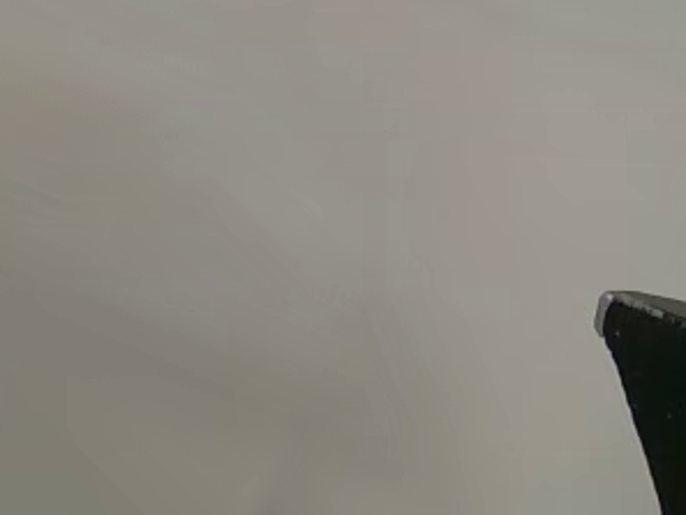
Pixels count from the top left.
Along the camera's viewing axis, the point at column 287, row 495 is 15.2 cm out.
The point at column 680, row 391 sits 9.2 cm from the camera.
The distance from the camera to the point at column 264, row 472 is 15.3 cm.
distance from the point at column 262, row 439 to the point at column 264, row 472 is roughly 0.6 cm
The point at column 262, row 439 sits 15.6 cm from the camera.
